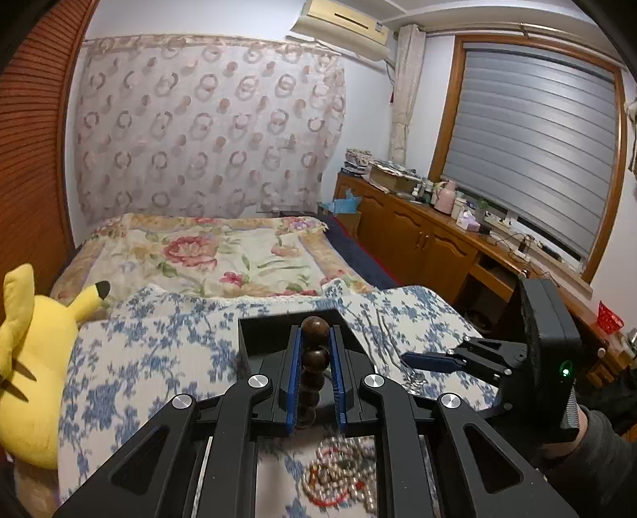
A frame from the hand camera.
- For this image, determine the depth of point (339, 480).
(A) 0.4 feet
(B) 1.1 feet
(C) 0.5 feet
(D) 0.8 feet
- (C)
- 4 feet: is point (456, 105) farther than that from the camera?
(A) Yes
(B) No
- (A)
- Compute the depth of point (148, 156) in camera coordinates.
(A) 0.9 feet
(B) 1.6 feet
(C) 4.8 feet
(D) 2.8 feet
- (C)
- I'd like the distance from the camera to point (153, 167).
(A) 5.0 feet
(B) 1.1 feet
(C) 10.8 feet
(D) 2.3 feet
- (A)
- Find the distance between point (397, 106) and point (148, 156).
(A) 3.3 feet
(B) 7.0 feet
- (B)
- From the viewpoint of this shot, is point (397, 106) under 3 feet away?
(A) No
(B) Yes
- (A)
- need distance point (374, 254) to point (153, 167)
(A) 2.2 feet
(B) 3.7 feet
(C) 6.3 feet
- (C)
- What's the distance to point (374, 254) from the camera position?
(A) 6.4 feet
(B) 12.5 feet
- (A)
